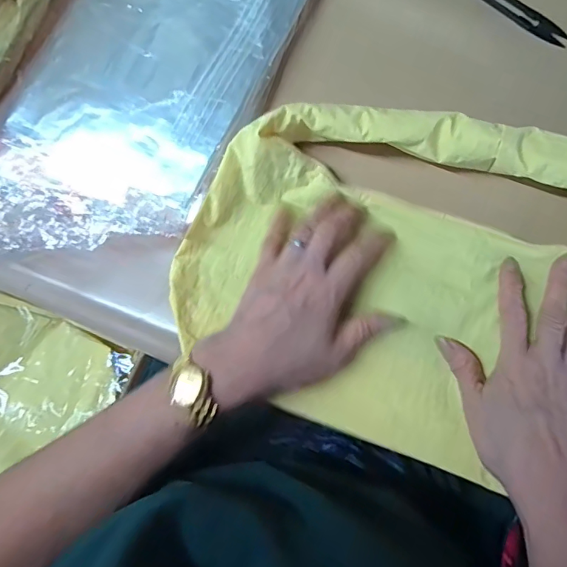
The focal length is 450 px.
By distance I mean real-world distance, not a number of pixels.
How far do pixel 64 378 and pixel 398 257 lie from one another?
0.46 meters

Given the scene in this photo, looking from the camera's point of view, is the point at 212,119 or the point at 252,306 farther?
the point at 212,119

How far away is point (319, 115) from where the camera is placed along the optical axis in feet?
1.16

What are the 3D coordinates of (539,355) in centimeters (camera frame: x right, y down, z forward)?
(19.0, 5.1, 32.1)

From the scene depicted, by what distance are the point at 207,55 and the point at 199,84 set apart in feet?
0.10

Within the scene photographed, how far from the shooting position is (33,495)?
1.084ft

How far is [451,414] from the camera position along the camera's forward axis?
349 mm

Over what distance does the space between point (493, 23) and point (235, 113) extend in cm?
26.9

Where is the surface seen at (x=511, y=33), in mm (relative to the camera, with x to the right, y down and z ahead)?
(223, -244, 379)

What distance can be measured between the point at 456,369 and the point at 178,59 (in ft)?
1.22

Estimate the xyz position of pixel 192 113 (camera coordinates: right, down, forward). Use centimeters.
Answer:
(-8.1, -15.9, 41.1)

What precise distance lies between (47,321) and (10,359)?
0.198 feet

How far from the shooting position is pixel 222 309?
1.283 feet

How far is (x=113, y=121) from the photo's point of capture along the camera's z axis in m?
0.43

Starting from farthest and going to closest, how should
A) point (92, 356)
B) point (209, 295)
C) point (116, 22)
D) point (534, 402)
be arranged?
point (92, 356), point (116, 22), point (209, 295), point (534, 402)

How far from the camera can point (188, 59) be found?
41.9cm

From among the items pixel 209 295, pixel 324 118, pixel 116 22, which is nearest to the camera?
pixel 324 118

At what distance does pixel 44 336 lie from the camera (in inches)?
26.42

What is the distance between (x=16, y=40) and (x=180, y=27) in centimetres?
15.6

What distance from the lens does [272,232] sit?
0.38 meters

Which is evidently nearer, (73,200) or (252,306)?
(252,306)

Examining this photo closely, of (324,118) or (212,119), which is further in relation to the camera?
(212,119)

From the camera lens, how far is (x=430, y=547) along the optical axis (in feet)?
1.01
